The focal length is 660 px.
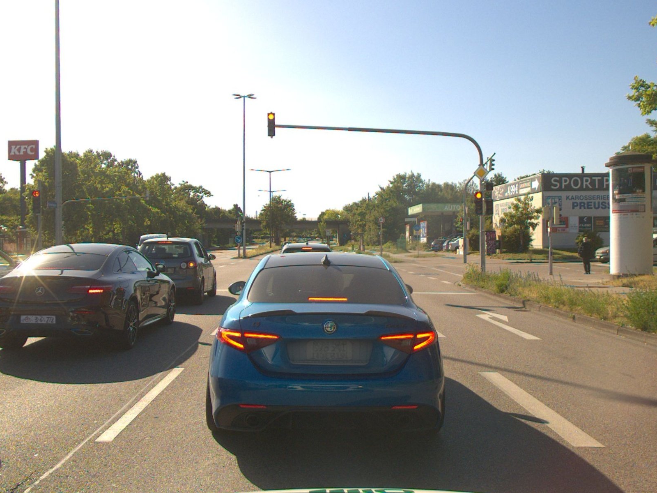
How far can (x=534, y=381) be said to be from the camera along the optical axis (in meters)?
7.44

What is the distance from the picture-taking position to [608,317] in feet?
42.4

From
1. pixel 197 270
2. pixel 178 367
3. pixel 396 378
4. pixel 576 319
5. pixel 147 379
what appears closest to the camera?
pixel 396 378

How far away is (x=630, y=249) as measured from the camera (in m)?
22.5

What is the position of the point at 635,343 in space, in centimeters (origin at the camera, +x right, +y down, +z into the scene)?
(490, 148, 1062)

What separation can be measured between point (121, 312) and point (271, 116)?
53.8 feet

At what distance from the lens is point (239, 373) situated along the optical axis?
15.0 feet

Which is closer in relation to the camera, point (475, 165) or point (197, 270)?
point (197, 270)

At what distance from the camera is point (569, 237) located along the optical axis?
183 ft

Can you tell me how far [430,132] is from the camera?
24790 mm

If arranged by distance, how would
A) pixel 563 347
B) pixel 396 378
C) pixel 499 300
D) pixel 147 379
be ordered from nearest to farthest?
1. pixel 396 378
2. pixel 147 379
3. pixel 563 347
4. pixel 499 300

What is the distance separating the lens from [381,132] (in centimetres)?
2477

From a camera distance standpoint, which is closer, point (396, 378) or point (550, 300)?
point (396, 378)

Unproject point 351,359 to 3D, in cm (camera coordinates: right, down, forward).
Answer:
(16, 75, 462)

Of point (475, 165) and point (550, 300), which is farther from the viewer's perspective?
point (475, 165)

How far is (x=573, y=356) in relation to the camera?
30.6ft

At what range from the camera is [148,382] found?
725 centimetres

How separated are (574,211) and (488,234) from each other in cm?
738

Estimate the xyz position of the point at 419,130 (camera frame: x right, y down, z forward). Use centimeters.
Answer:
(338, -413, 2480)

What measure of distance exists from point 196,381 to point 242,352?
292 cm

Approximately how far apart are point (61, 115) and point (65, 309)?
756 inches

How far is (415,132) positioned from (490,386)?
60.3 feet

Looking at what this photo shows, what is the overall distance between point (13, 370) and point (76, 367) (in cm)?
73
